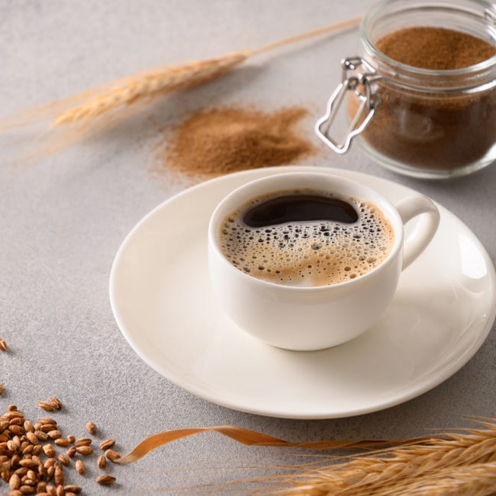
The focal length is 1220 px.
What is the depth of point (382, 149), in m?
0.574
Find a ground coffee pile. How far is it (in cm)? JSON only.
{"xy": [236, 140], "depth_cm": 60.3}
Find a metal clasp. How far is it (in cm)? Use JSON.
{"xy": [340, 96], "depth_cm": 56.8}
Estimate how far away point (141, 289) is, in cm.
50.3
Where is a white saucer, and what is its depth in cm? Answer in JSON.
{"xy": [280, 375], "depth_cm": 46.9}
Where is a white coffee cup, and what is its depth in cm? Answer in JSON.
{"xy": [315, 302], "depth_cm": 45.2}
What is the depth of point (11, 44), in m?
0.712
